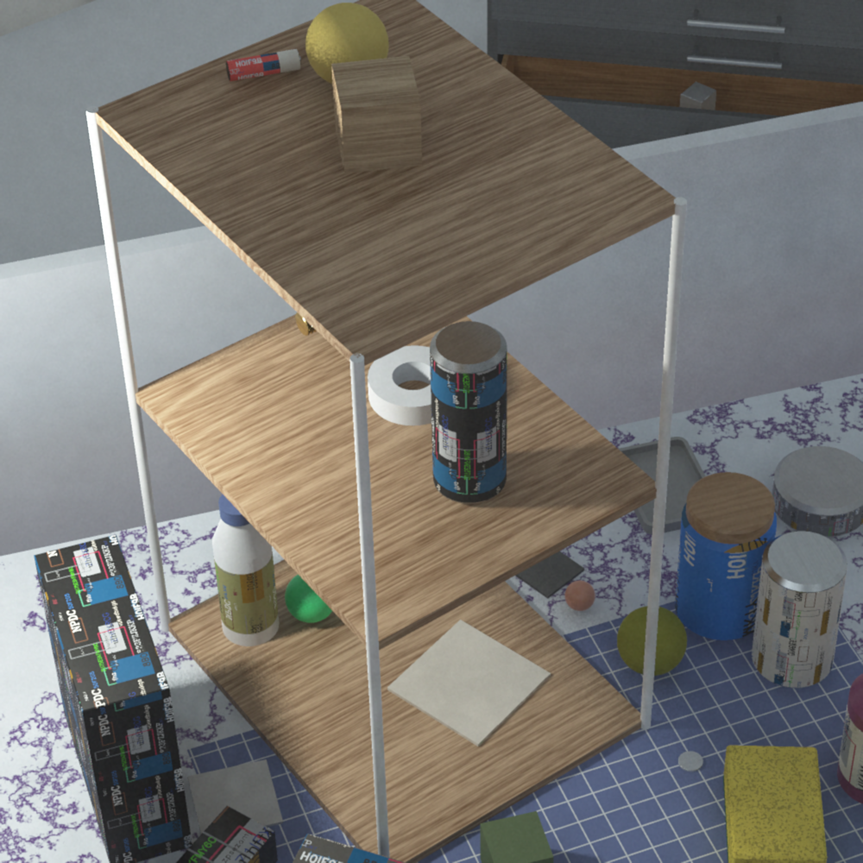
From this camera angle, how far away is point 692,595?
1935 mm

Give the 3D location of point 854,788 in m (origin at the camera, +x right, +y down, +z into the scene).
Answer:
(0.326, 0.275, 1.832)

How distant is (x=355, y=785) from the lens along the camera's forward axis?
6.062 feet

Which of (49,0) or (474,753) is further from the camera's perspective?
(49,0)

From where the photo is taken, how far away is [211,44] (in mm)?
3947

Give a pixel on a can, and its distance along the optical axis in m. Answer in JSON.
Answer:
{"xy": [798, 608], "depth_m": 1.853}

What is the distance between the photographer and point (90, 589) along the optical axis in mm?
1761

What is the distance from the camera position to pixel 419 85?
5.357 feet

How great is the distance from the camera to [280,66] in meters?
1.638

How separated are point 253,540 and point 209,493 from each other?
38.3cm

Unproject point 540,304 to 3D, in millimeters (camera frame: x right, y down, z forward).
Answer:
(102, -119, 2213)

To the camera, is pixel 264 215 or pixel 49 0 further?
pixel 49 0

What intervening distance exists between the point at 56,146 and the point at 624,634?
2.078m

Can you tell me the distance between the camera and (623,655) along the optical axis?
1.914 m

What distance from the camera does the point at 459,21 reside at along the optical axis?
3.983 meters

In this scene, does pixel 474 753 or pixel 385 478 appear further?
pixel 474 753

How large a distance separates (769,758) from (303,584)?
1.328 ft

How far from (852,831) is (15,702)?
674mm
